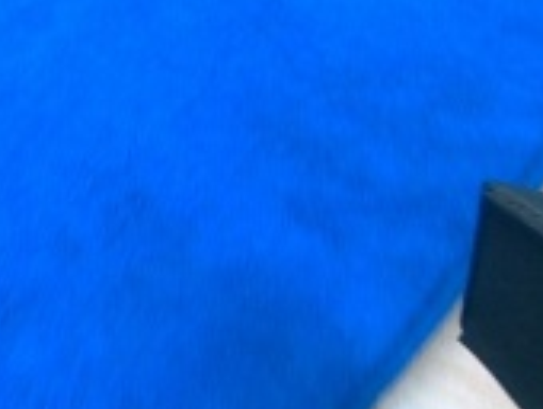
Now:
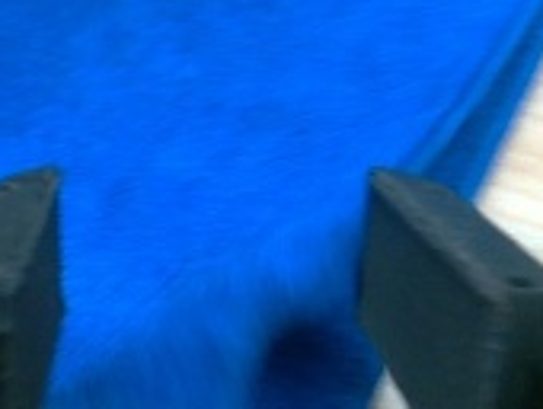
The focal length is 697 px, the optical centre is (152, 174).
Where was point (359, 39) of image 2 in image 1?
[163, 153]
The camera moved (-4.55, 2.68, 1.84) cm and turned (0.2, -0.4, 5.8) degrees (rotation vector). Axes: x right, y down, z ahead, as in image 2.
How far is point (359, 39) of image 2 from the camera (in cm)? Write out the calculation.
In image 1: (163, 153)
Lens distortion: small
With the camera's turn undone = (163, 153) rotated by (-0.2, 0.4, -5.8) degrees = (166, 154)
Parallax in x = 166 - 359 = -193 px
Pixels from centre = 166 - 152 = 14 px
Depth = (focal length * move right - pixels from centre * move ahead) / parallax = (697 * (-4.55) - 14 * 1.84) / (-193) = (-3171.35 - 25.76) / (-193) = -3197.11 / (-193) = 16.6 cm
